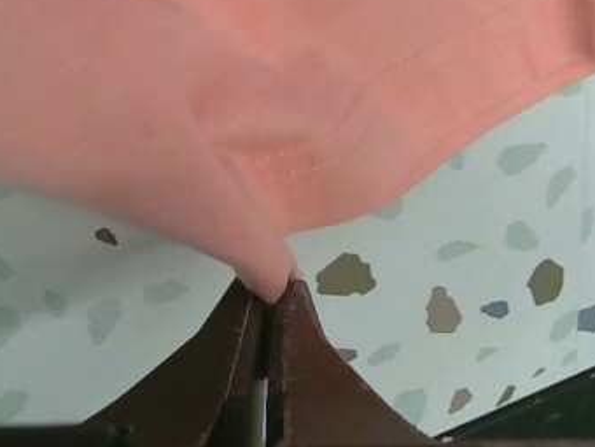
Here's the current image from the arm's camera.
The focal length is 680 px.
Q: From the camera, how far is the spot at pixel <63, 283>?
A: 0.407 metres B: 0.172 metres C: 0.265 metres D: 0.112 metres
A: B: 0.172 metres
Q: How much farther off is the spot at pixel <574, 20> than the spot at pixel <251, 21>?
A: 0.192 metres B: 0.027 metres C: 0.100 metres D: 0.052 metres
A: B: 0.027 metres
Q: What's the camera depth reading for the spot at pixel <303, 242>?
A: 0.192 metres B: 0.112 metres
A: A: 0.192 metres
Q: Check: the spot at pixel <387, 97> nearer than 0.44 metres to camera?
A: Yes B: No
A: A: Yes
